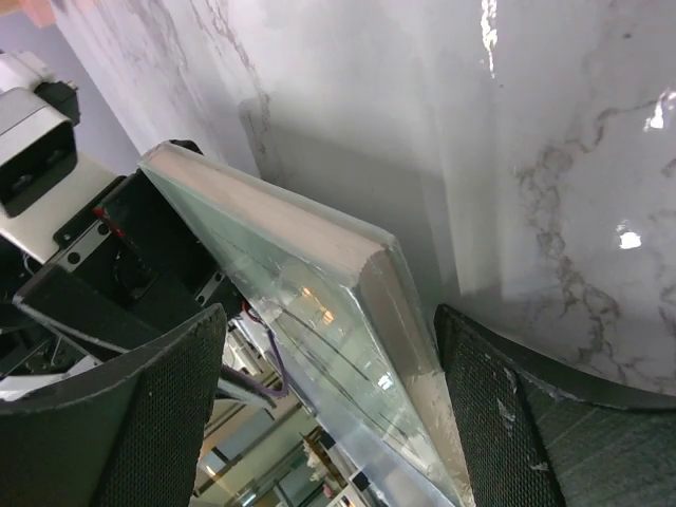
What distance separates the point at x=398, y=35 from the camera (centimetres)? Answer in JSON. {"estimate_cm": 8.3}
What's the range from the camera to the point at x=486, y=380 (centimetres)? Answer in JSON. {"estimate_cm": 10.0}
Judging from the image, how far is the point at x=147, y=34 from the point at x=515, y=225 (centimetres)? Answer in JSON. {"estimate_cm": 21.6}
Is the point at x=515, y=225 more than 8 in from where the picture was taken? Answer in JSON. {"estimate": false}
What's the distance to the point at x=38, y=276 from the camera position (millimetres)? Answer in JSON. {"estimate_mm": 179}
